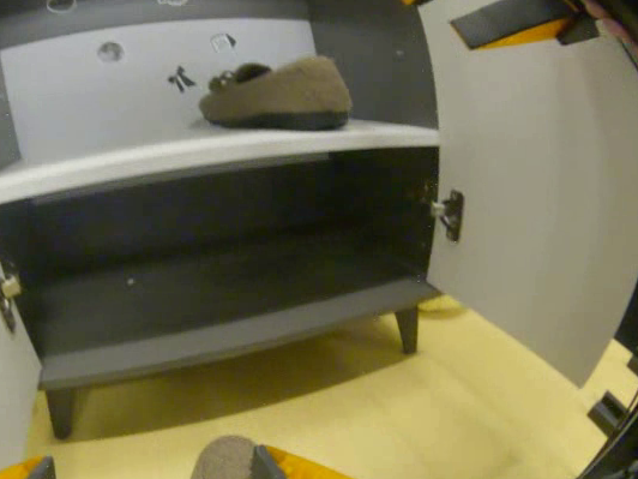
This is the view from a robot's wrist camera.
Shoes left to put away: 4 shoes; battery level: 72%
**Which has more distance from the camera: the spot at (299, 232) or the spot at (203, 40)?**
The spot at (299, 232).

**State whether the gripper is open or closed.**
It looks open.

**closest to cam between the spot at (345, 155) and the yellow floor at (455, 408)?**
The yellow floor at (455, 408).

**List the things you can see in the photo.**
A cabinet with open white doors, a brown shoe on its upper shelf, a yellowish floor, part of another brown item at the bottom edge, and orange and black gripper parts.

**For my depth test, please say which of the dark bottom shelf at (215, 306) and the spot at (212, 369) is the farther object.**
The spot at (212, 369).

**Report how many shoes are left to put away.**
4 shoes

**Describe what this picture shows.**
A dark cabinet on short legs stands with its white doors open on a yellowish floor, with a brown shoe on its white shelf and an empty dark compartment below.

